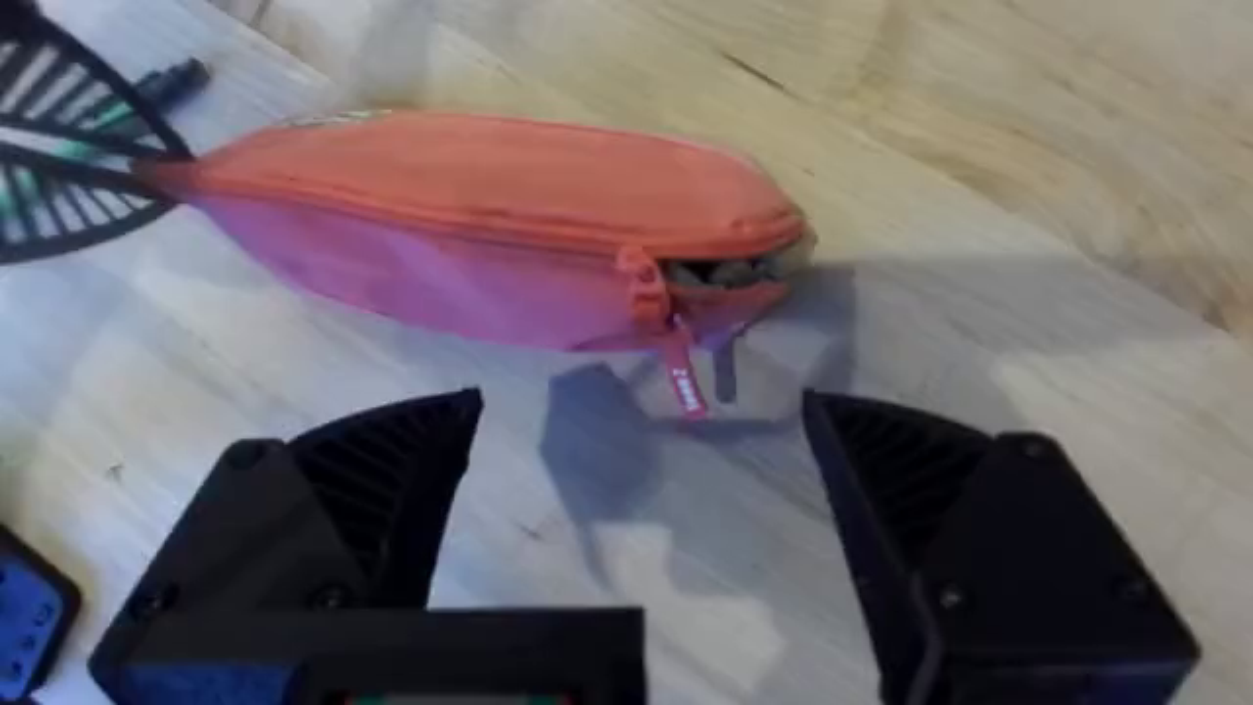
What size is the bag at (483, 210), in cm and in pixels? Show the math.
Actual size ≈ 18.6 cm
Edge pixels: (250, 135), (772, 304)
Size in pixels = √((772 − 250)² + (304 − 135)²) = 549 px
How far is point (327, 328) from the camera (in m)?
0.33
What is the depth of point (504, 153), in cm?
23.5
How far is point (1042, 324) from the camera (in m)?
0.26
